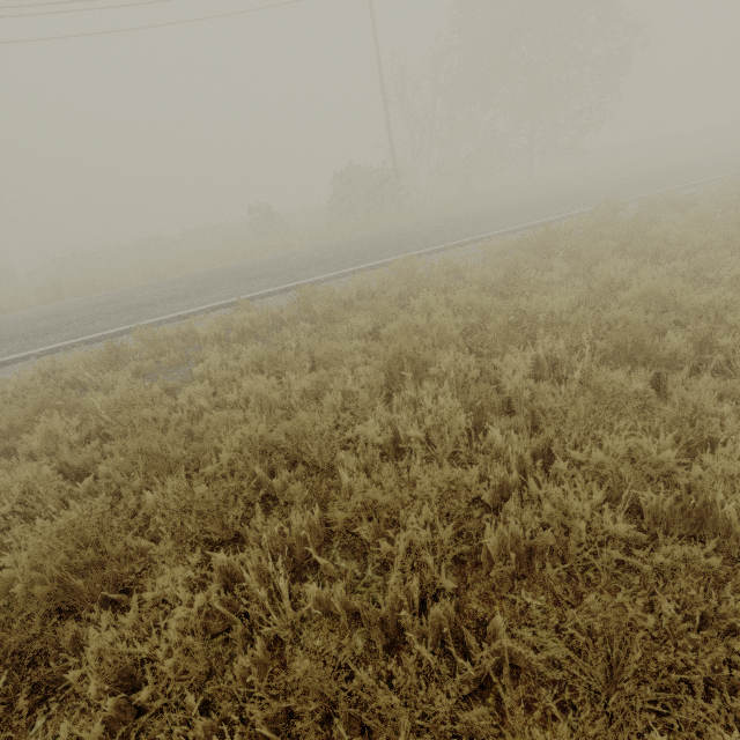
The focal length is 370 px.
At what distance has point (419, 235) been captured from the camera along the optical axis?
1318 centimetres

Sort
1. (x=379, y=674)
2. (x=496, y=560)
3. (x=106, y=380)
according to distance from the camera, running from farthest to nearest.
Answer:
(x=106, y=380) > (x=496, y=560) > (x=379, y=674)

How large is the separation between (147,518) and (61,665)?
4.08 feet

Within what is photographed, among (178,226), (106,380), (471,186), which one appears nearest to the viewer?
(106,380)

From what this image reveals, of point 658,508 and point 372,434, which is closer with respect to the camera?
point 658,508

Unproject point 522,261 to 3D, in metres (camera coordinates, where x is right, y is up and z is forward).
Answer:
(2.85, 2.03, 6.95)

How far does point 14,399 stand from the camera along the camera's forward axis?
210 inches

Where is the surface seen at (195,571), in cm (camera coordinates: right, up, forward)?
(-111, -129, 237)

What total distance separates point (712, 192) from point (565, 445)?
44.9ft

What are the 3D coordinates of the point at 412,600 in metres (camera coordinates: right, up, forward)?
(0.25, -1.36, 2.19)

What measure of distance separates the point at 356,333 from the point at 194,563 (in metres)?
4.00

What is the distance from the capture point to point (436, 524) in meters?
2.31

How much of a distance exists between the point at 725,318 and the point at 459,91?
99.4 feet

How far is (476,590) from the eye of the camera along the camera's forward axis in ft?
7.43

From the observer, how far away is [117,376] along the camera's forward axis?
18.9 ft

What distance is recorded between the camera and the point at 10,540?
299 cm

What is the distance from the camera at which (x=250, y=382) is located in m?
4.19

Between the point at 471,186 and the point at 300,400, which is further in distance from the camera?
the point at 471,186

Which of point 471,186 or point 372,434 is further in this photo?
point 471,186

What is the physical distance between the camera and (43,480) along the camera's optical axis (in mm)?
3469

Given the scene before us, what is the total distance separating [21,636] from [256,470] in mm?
1645

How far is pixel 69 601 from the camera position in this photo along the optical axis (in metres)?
2.49
